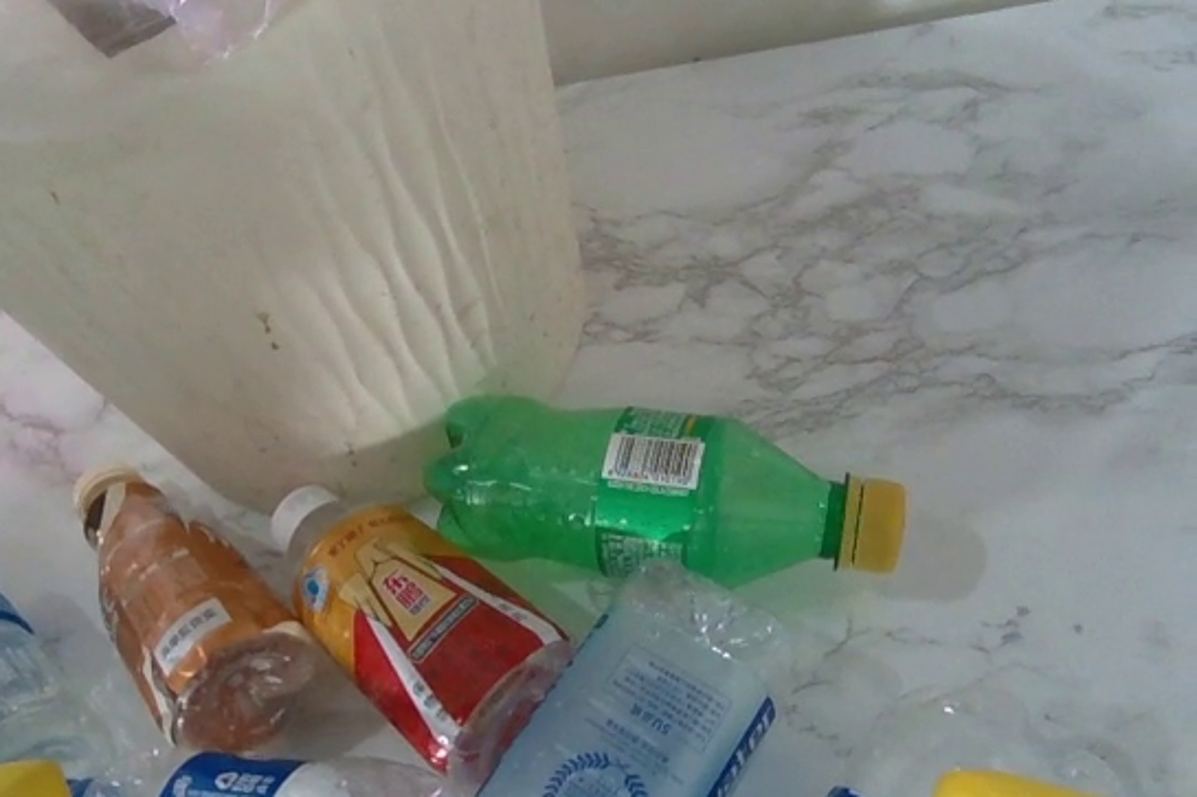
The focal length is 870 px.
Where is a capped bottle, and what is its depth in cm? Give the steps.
Position in the image: (649, 490)
Opposite edges: (429, 470), (903, 521)
Size in pixels = √((903 - 429)² + (521 - 470)²) = 477 px
True size ≈ 15.8 cm
Distance = focal length · true size / size in pixels = 870 · 15.8 / 477 = 28.8 cm
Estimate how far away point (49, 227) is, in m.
0.232
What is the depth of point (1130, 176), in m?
0.368
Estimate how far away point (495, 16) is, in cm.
25.6
